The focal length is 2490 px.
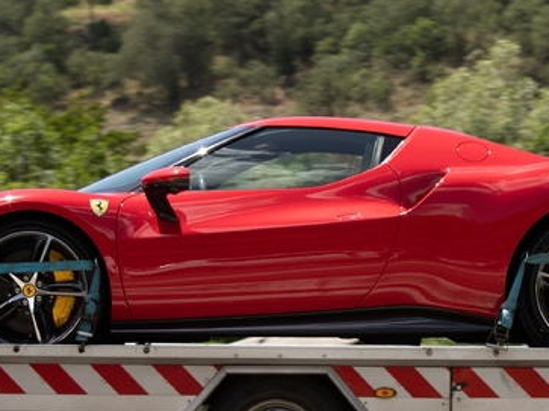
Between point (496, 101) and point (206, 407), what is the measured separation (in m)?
56.9

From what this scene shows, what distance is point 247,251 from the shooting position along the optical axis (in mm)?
11120

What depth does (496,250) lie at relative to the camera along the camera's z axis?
36.5 ft

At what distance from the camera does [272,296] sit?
11.1 meters

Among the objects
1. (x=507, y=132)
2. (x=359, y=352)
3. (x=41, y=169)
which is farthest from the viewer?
(x=507, y=132)

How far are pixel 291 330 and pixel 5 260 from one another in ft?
4.53

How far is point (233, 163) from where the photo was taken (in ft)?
38.3

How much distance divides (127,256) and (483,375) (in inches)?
67.2

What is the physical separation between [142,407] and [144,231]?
2.77ft

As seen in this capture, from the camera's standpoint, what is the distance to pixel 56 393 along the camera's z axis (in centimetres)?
1091

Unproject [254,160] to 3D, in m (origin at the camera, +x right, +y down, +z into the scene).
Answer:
(-0.09, -0.21, 11.64)

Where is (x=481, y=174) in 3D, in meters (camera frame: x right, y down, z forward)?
(0.95, -0.14, 11.40)

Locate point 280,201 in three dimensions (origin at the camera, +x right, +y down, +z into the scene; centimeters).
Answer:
(3, -2, 1132)

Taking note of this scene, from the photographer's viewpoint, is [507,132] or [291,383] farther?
[507,132]

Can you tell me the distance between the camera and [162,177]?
35.8ft

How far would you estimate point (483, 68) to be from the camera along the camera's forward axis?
7464 cm

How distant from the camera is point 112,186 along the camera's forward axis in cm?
1188

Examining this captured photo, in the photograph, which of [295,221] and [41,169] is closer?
[295,221]

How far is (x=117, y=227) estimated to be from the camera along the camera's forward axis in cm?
1128

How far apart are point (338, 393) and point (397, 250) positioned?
0.69 m

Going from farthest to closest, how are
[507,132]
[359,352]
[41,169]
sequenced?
[507,132] > [41,169] > [359,352]

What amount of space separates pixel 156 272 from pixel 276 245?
0.57m

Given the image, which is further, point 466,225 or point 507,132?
point 507,132
